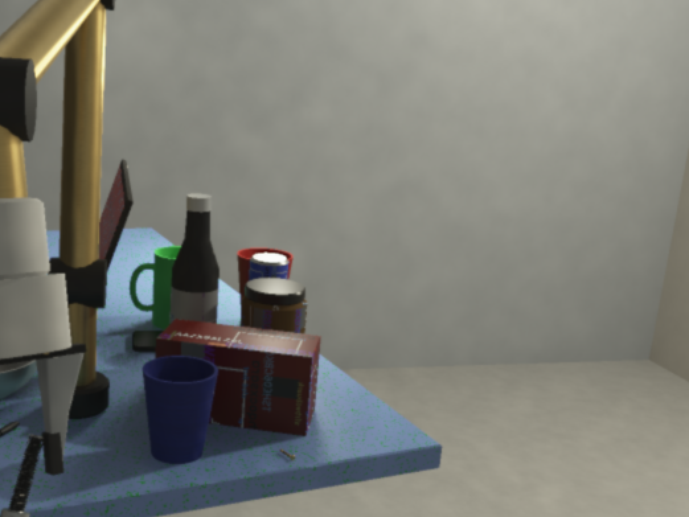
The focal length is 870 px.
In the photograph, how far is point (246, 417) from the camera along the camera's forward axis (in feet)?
3.185

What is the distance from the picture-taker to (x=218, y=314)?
1.370m

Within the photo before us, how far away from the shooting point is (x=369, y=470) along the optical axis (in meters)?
0.942

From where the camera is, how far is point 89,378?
96.5 cm

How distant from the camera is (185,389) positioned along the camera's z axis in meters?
0.848

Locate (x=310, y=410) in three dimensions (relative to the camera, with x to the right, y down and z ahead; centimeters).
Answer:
(-3.9, 17.2, 98.5)

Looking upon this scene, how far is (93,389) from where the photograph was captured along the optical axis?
95.6 cm

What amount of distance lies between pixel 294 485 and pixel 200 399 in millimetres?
137

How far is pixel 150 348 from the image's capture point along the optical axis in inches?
46.28

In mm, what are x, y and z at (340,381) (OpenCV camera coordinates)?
(-5, 160, 1140)

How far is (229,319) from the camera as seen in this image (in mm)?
1349

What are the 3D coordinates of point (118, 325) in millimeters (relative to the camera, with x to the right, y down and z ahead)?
(-334, 100, 1271)

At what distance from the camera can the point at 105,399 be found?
974 mm
